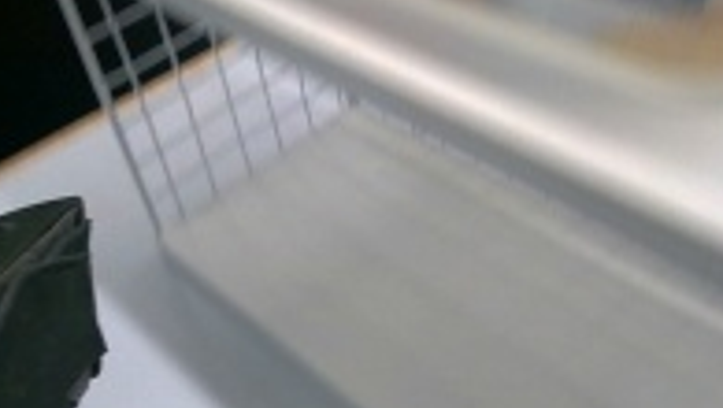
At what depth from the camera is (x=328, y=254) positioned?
421 mm

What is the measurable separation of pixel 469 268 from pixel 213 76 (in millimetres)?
273

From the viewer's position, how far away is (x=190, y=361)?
40.2 cm

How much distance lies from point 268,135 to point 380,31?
1.018 feet

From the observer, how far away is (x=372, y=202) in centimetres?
44.7

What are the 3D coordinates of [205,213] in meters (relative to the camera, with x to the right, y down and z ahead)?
(-0.092, 0.005, 0.479)

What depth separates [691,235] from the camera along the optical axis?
0.155 metres

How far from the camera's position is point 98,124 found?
564 millimetres

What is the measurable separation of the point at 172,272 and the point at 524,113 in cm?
30.7

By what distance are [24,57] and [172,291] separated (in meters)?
0.945

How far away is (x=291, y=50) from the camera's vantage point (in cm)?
23.2

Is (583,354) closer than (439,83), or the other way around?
(439,83)

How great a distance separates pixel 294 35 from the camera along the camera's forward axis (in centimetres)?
22.7

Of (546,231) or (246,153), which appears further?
(246,153)

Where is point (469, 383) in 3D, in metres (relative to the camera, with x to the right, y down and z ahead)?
(0.047, 0.078, 0.352)

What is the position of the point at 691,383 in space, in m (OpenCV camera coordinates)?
(0.139, 0.076, 0.337)

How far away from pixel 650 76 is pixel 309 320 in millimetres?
236

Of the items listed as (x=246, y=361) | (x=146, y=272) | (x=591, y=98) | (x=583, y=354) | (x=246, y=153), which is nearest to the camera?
(x=591, y=98)

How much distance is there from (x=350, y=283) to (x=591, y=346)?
120 mm

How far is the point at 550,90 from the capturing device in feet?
0.647

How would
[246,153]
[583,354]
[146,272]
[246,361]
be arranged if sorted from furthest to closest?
[246,153] > [146,272] > [246,361] > [583,354]

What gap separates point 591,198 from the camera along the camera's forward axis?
170 mm

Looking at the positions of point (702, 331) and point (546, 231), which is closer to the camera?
point (702, 331)
